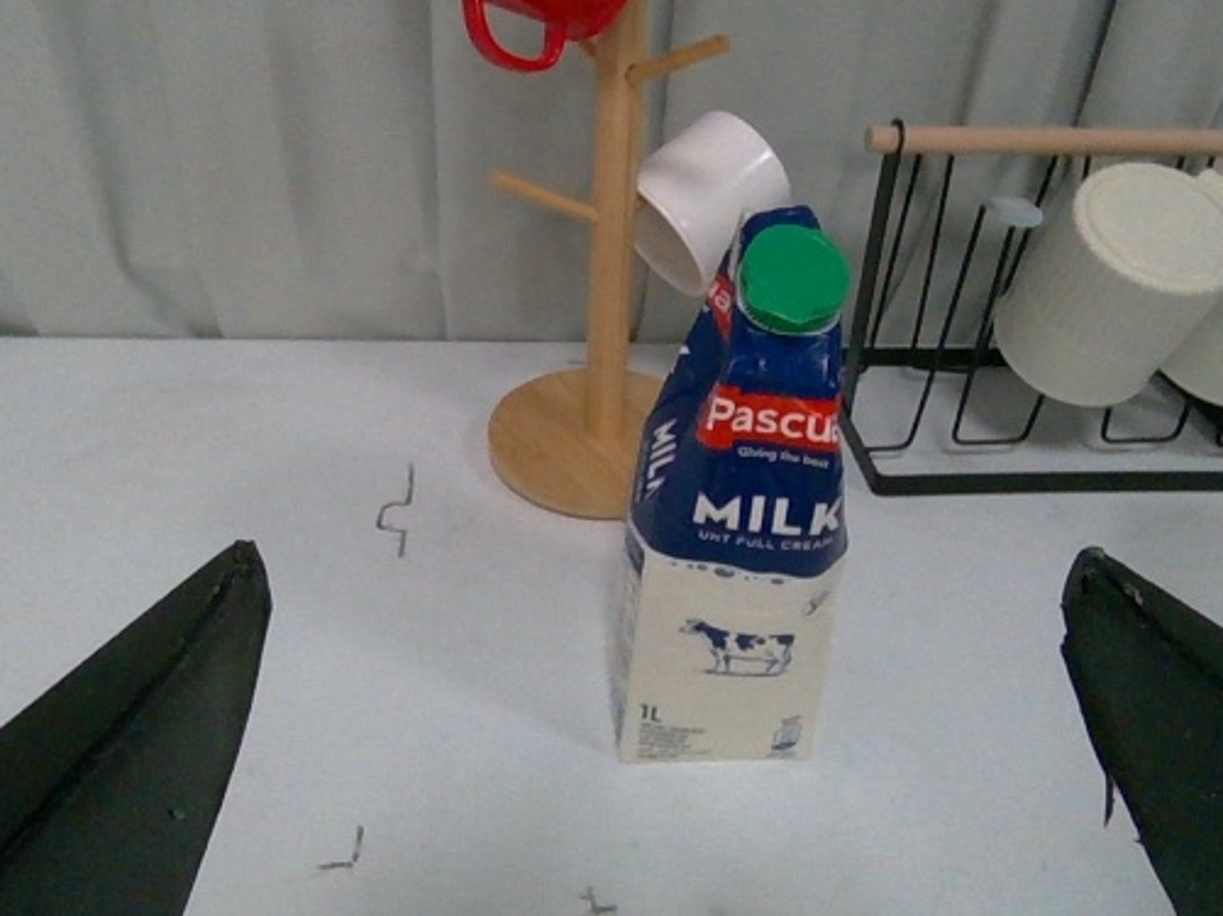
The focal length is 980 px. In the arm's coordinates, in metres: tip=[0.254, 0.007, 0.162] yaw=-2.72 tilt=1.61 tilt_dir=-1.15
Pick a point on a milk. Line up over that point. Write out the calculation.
Milk: pixel (735, 531)
Going straight down, the gripper lands: below the image
Offset right in the image ≈ 0.051 m
Offset up in the image ≈ 0.158 m
Image right, in the arm's axes = (cos(yaw), sin(yaw)) = (cos(-2.72), sin(-2.72)) = (-0.912, -0.409)
Image up, in the arm's axes = (-sin(yaw), cos(yaw)) = (0.409, -0.912)
Move = offset right × image right + offset up × image up = 0.051 × (-0.912, -0.409) + 0.158 × (0.409, -0.912) = (0.018, -0.165) m
New position = tip + move = (0.254, 0.007) + (0.018, -0.165) = (0.272, -0.158) m
Length of the move = √(0.018² + (-0.165)²) = 0.166 m
Lined up before the move (within 0.02 m)? 0.166 ≥ 0.02, so no
